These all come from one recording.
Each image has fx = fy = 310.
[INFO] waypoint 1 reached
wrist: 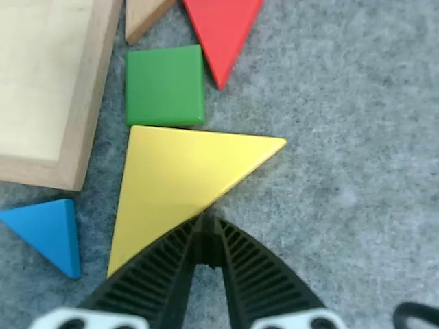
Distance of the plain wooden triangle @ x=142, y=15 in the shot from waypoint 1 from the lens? ~146 mm
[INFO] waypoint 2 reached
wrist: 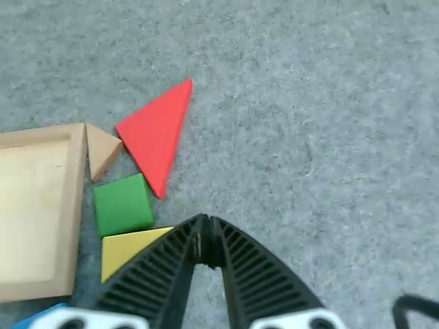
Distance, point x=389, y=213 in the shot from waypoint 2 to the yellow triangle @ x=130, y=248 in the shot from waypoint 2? ~159 mm
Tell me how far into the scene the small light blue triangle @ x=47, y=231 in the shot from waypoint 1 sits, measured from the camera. ~136 mm
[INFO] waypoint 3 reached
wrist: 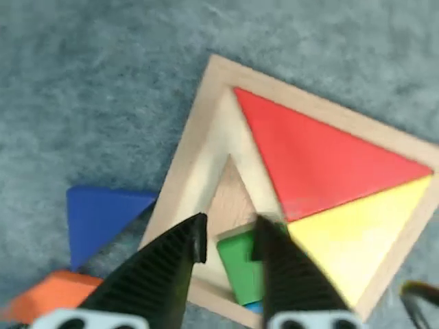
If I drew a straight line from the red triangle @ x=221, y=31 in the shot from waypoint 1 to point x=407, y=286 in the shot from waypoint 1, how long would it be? ~135 mm
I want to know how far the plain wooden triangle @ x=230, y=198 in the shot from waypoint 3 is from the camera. ~157 mm
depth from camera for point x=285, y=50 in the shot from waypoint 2 ~249 mm
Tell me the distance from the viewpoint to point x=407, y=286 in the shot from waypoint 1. ~127 mm
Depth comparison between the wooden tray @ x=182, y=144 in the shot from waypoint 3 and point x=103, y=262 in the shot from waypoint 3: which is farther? Point x=103, y=262 in the shot from waypoint 3
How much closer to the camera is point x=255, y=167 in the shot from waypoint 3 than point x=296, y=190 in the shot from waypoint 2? 53 mm
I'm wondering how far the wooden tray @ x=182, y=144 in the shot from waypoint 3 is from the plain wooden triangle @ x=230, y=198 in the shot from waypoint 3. ~37 mm
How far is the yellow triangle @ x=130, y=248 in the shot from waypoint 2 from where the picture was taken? ~183 mm
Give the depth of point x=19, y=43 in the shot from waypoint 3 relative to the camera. ~154 mm
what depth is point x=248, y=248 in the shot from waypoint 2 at ~105 mm
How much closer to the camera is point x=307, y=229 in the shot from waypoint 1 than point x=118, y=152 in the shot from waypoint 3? 27 mm
